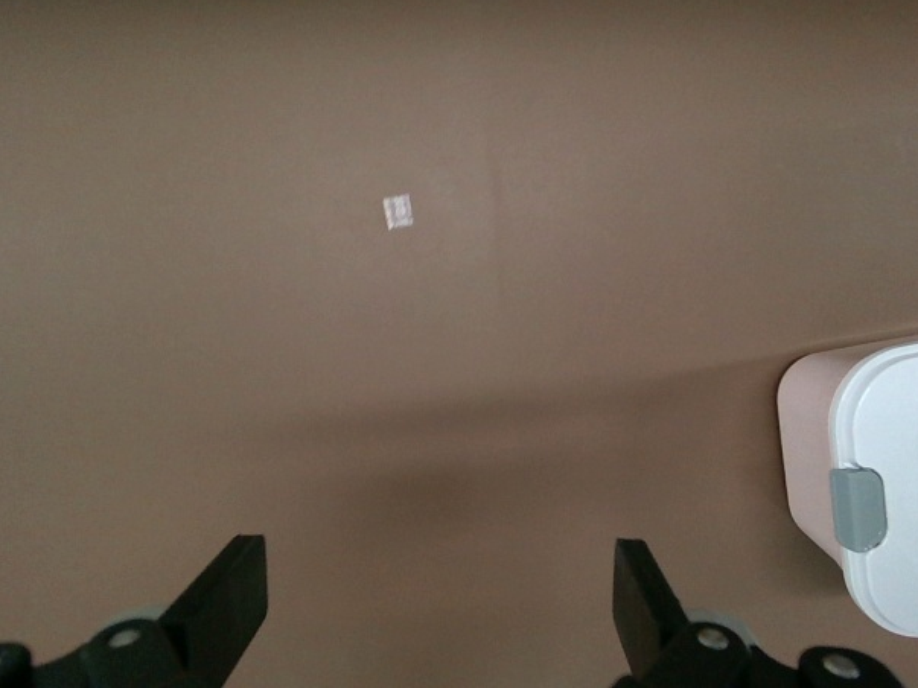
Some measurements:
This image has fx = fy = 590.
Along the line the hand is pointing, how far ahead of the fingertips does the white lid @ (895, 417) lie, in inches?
roughly 10.8 in

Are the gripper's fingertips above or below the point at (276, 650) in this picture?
above

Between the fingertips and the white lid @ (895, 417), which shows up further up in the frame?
the white lid @ (895, 417)

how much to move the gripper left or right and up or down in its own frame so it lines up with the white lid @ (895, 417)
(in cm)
right by 32.2 cm and down by 2.8 cm

